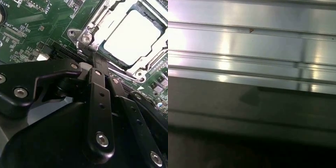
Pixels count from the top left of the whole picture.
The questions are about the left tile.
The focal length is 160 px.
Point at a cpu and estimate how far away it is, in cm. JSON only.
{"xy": [136, 37], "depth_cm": 14.7}
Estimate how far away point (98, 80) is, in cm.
11.1
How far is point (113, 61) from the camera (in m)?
0.17
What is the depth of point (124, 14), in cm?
13.6
